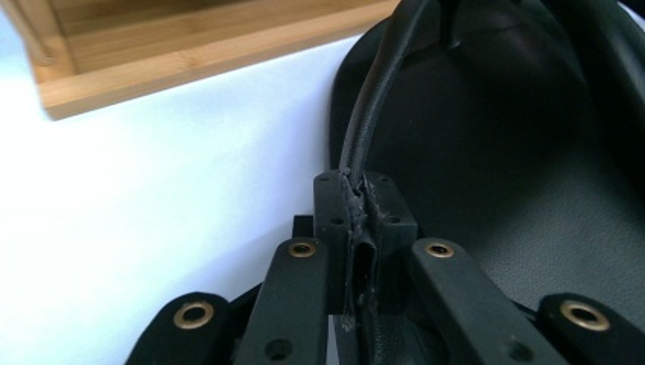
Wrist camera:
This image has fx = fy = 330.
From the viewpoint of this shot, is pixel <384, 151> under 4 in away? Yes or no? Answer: no
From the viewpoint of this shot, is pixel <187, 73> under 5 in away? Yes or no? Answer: no
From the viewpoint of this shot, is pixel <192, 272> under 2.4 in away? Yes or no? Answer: no
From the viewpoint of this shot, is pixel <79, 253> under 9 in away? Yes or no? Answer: yes
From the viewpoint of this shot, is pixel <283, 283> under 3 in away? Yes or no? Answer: yes
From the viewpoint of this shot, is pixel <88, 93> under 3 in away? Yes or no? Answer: no
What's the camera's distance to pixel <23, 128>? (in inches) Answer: 6.8
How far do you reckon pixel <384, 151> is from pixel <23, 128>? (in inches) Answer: 7.6
